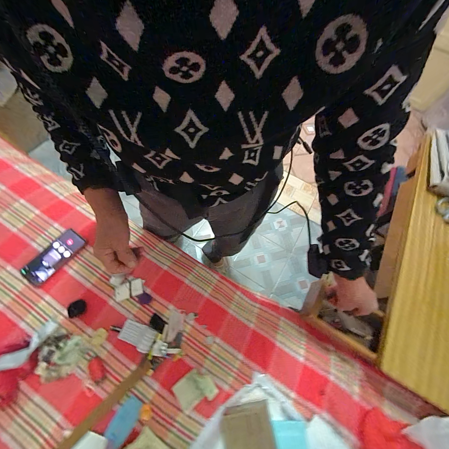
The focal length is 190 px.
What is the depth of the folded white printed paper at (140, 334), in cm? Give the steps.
Edges: (122, 327), (153, 344)
True span across the view ≈ 8.6 cm
Span in the image = √((153 − 122)² + (344 − 327)²) = 35 px
Depth = focal length × true span ÷ span in the image = 190 × 8.6 ÷ 35 = 46.7 cm
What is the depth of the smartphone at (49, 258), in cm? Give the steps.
Edges: (27, 281), (79, 234)
True span across the view ≈ 19.7 cm
Span in the image = √((79 − 27)² + (281 − 234)²) = 70 px
Depth = focal length × true span ÷ span in the image = 190 × 19.7 ÷ 70 = 53.5 cm
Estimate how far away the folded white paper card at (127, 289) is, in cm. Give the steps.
Edges: (114, 295), (143, 284)
True span across the view ≈ 8.5 cm
Span in the image = √((143 − 114)² + (295 − 284)²) = 31 px
Depth = focal length × true span ÷ span in the image = 190 × 8.5 ÷ 31 = 52.1 cm
